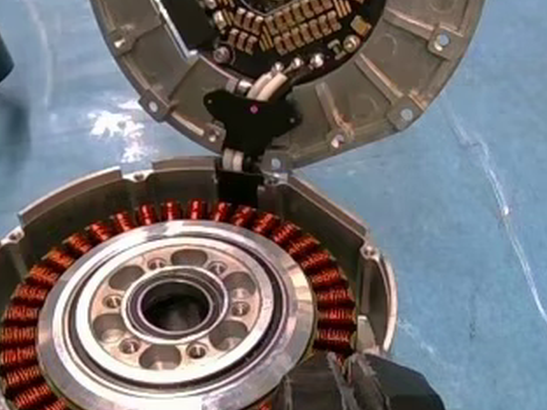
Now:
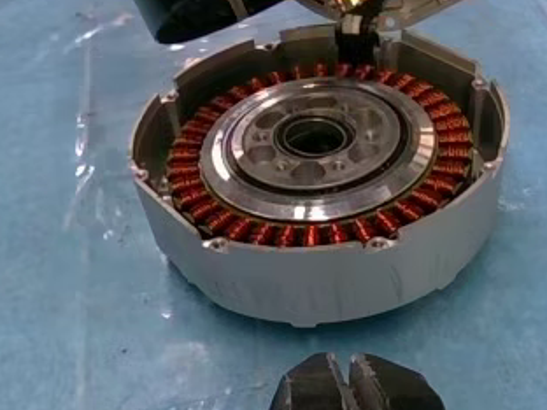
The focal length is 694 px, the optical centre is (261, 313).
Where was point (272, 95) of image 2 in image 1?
[135, 241]
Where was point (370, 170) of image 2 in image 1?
[233, 360]
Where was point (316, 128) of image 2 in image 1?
[178, 294]
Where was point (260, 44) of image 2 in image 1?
[128, 174]
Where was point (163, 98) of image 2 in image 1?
[4, 239]
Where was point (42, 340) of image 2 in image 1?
out of view
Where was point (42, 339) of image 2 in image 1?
out of view
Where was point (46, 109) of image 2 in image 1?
out of view
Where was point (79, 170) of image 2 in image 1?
out of view
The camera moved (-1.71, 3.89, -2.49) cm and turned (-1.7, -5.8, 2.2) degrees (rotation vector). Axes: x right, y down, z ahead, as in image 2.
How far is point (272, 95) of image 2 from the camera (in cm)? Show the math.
Same point in image 1: (135, 241)
Lens distortion: small
With the camera's turn undone = (135, 241) rotated by (1.7, 5.8, -2.2) degrees = (203, 225)
Parallax in y = 225 - 95 = 130 px
Pixels from centre = 225 - 313 = -88 px
Depth = (focal length · move down - pixels from centre · move ahead) / parallax = (694 · 3.89 - (-88) · (-2.49)) / 130 = (2699.66 - 219.12) / 130 = 2480.54 / 130 = 19.1 cm
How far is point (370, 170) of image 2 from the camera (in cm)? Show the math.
Same point in image 1: (233, 360)
Lens distortion: small
With the camera's turn undone = (233, 360) rotated by (1.7, 5.8, -2.2) degrees = (305, 339)
Parallax in y = 339 - 170 = 169 px
Pixels from centre = 339 - 313 = 26 px
Depth = (focal length · move down - pixels from centre · move ahead) / parallax = (694 · 3.89 - 26 · (-2.49)) / 169 = (2699.66 - (-64.74)) / 169 = 2764.4 / 169 = 16.4 cm
